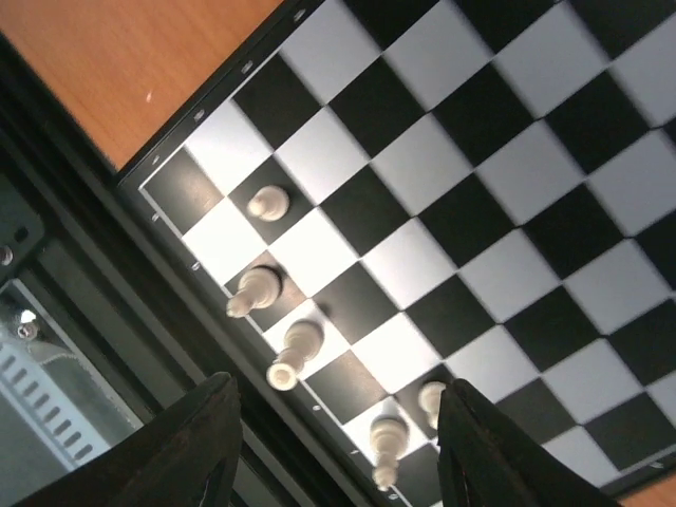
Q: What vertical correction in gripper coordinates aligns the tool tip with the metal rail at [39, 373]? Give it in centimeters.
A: Down 11.0 cm.
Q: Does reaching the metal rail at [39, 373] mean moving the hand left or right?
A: Left.
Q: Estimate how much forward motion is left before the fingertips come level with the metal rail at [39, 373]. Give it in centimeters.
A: 12.6 cm.
